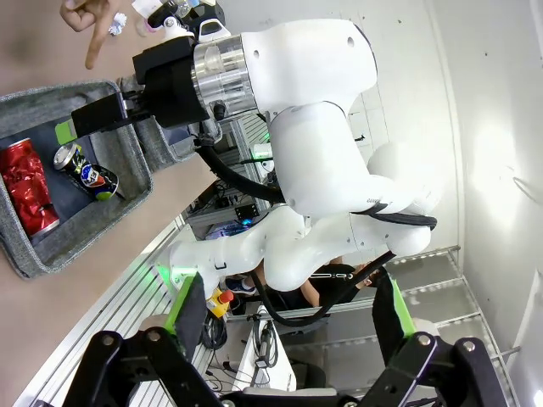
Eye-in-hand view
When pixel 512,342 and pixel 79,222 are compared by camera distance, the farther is pixel 512,342.
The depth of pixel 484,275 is 2.66 meters.
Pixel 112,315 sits 0.60 meters from the camera.
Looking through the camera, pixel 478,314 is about 2.63 meters away.
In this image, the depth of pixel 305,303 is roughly 2.56 meters.
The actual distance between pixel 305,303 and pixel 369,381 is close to 1.06 meters.
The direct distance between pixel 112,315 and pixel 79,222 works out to 0.29 meters.
